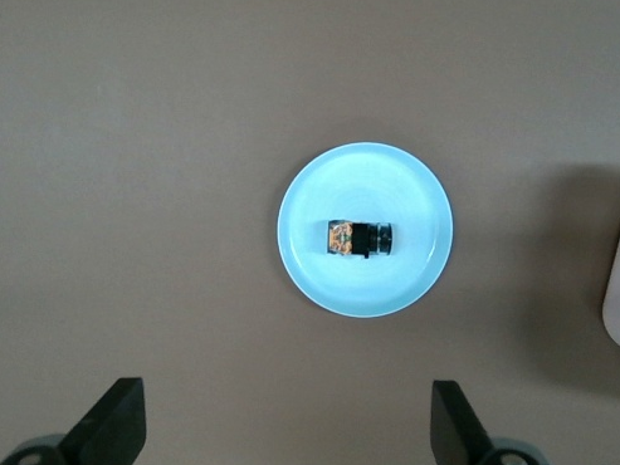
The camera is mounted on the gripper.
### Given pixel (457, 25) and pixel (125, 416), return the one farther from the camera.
Pixel (457, 25).

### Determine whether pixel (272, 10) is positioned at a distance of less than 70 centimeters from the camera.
Yes.

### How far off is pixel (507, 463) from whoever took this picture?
Approx. 10.5 centimeters.

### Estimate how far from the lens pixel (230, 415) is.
Approx. 54.9 centimeters.

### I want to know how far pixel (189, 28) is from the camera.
Approx. 50.9 centimeters.

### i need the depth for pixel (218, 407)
Approx. 54.8 centimeters.

